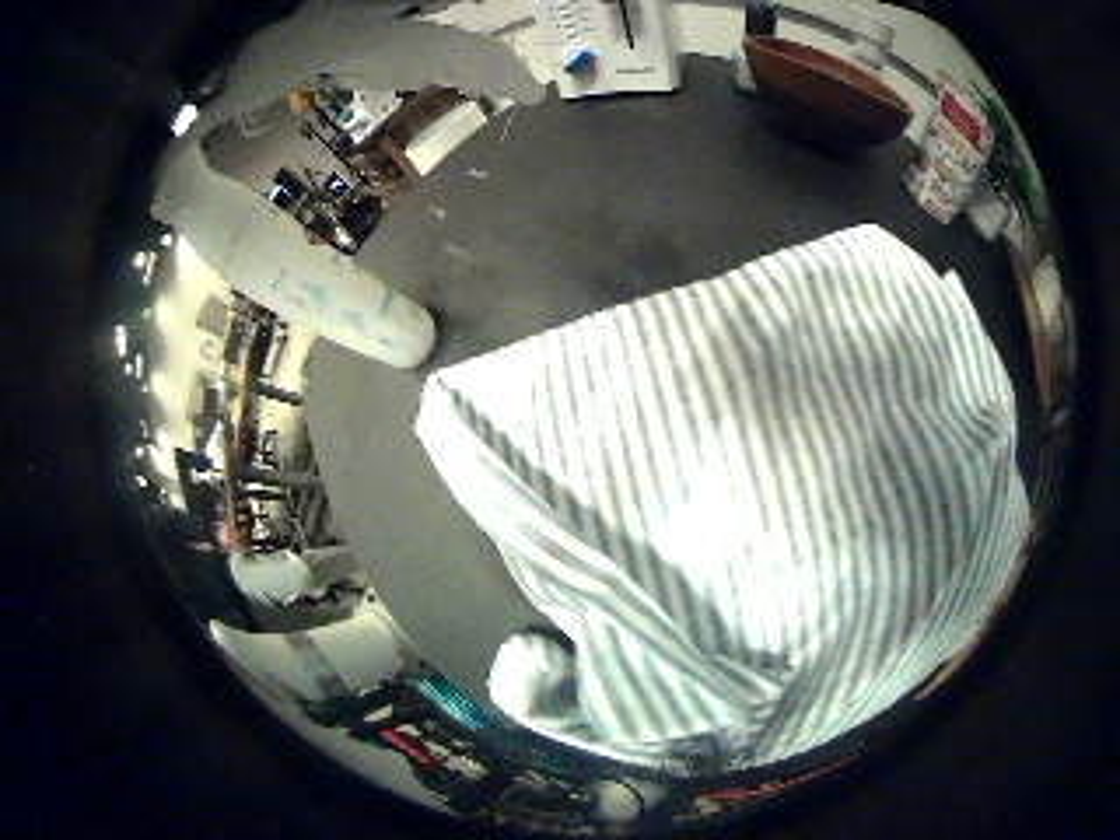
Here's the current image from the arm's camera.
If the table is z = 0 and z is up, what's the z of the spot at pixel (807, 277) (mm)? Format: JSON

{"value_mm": 16}

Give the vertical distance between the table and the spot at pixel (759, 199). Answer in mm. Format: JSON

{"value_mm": 0}

